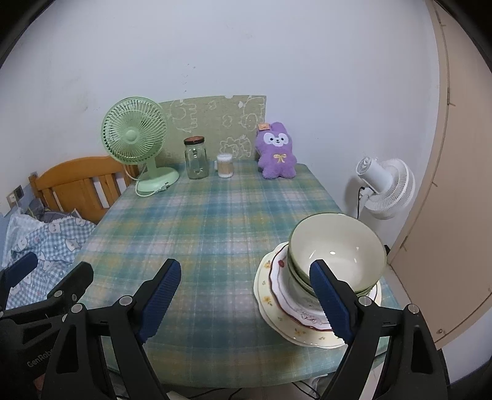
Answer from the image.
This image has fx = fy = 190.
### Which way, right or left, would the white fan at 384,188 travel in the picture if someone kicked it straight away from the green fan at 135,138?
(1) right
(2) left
(1)

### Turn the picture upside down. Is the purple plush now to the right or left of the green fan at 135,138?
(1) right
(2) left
(2)

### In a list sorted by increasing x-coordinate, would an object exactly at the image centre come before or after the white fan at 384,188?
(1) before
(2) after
(1)

